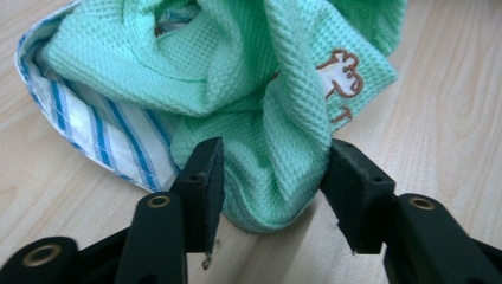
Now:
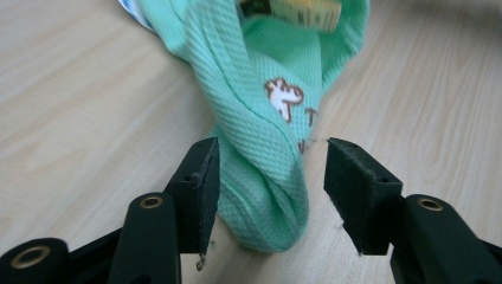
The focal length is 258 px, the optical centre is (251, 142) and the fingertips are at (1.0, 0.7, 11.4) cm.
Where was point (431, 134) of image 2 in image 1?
[462, 86]
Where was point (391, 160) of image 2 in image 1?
[418, 114]
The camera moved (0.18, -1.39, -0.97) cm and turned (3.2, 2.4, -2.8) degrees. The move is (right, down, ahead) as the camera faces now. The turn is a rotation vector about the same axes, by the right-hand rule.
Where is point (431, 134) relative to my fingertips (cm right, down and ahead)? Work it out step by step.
Same point in image 1: (462, 86)
Lens distortion: small
With the camera's turn undone = (462, 86) rotated by (-3.2, -2.4, 2.8) degrees = (445, 112)
Disparity in y = 112 - 134 = -22 px
Pixels from centre = 112 - 142 = -30 px
Depth = (focal length * move down - pixels from centre * move ahead) / disparity = (258 * (-1.39) - (-30) * (-0.97)) / (-22) = (-358.62 - 29.1) / (-22) = -387.72 / (-22) = 17.6 cm
Right of the camera = (x - centre x) * depth / focal length = (431 - 251) * 17.6 / 258 = 12.3 cm
Down from the camera = (y - centre y) * depth / focal length = (134 - 142) * 17.6 / 258 = -0.5 cm
Offset = (right, down, depth) - fingertips = (12.3, -0.5, 17.6) - (1.0, 0.7, 11.4) = (11.3, -1.2, 6.2) cm
Between the fingers? no
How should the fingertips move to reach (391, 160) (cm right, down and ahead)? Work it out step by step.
Same point in image 1: (418, 114)
Lens distortion: small
With the camera's turn undone = (418, 114) rotated by (-3.2, -2.4, 2.8) degrees = (403, 137)
Disparity in y = 137 - 160 = -23 px
Pixels from centre = 137 - 142 = -5 px
Depth = (focal length * move down - pixels from centre * move ahead) / disparity = (258 * (-1.39) - (-5) * (-0.97)) / (-23) = (-358.62 - 4.85) / (-23) = -363.47 / (-23) = 15.8 cm
Right of the camera = (x - centre x) * depth / focal length = (391 - 251) * 15.8 / 258 = 8.6 cm
Down from the camera = (y - centre y) * depth / focal length = (160 - 142) * 15.8 / 258 = 1.1 cm
Offset = (right, down, depth) - fingertips = (8.6, 1.1, 15.8) - (1.0, 0.7, 11.4) = (7.6, 0.4, 4.4) cm
Between the fingers? no
